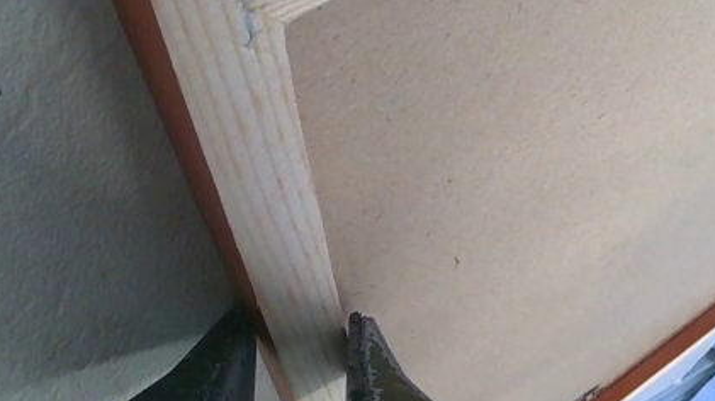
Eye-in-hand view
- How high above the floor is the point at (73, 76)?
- 0.0 cm.
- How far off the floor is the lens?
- 7.9 cm.
